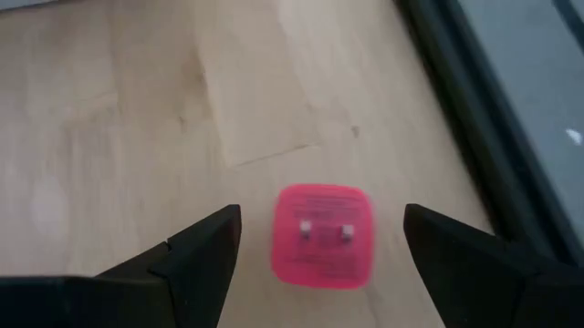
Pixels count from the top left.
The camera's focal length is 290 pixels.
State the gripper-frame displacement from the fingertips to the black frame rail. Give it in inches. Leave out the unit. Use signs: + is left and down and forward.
(-2.8, -1.1, +1.4)
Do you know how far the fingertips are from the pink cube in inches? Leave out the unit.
0.5
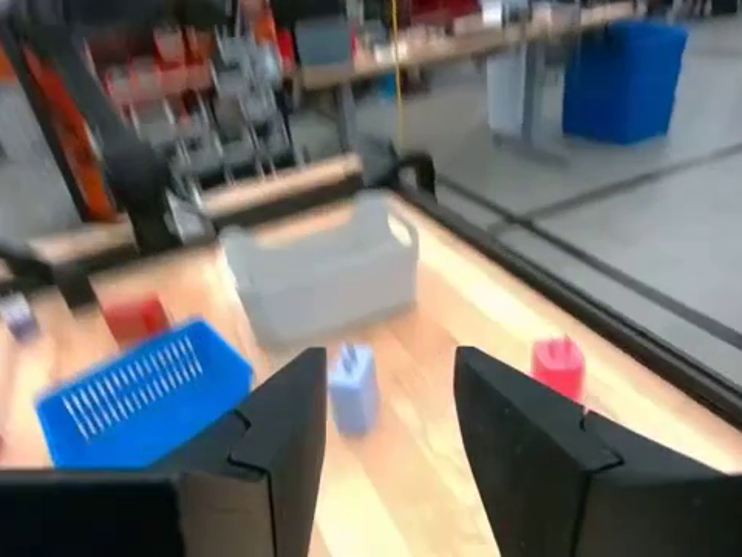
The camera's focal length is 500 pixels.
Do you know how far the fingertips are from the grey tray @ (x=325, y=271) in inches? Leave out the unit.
14.2
